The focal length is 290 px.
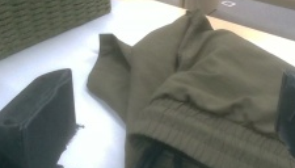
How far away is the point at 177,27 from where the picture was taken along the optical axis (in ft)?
1.195

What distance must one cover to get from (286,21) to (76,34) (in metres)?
2.180

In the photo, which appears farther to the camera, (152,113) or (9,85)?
(9,85)

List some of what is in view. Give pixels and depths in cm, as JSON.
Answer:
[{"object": "shorts", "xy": [213, 85], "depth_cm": 26.6}]

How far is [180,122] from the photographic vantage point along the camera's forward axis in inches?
8.92

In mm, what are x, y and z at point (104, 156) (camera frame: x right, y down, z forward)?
(-40, 68, 272)

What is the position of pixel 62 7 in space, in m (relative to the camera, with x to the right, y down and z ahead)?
(-0.133, -0.120, 0.437)

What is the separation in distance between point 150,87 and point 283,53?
26.3cm

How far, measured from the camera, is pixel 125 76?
36.3 centimetres

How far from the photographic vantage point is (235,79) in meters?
0.272

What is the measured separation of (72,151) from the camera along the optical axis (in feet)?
0.902

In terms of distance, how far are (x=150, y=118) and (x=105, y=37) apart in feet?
0.709

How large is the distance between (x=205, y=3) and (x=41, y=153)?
7.289 ft

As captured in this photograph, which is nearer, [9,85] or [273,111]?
[273,111]

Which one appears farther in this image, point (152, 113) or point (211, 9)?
point (211, 9)

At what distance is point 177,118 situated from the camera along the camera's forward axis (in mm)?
229

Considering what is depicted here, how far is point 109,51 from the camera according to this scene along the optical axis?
1.356 ft

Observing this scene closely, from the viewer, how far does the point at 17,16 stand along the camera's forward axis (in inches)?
15.08
